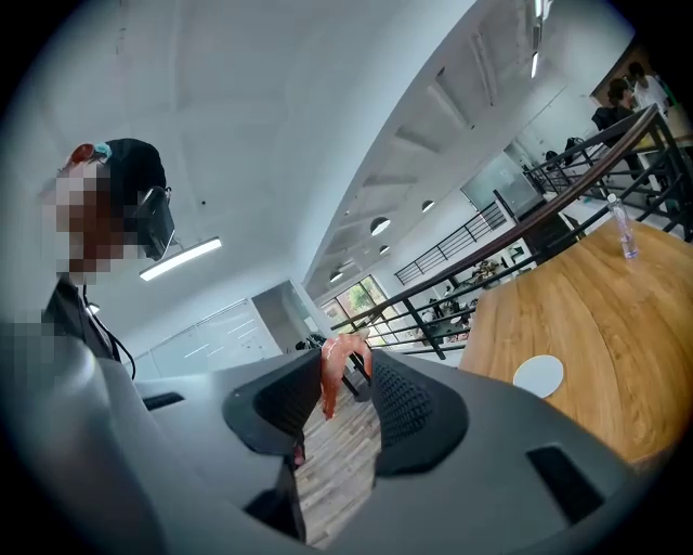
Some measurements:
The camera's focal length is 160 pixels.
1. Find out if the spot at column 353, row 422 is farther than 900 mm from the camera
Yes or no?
Yes
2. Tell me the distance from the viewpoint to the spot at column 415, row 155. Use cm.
About 375.4 cm
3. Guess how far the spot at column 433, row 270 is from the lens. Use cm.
About 650.2 cm
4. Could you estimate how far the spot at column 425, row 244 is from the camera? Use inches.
About 255.8 in
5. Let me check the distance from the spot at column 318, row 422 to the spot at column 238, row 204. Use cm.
About 345.5 cm
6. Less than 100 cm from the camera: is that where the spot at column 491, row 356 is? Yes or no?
Yes
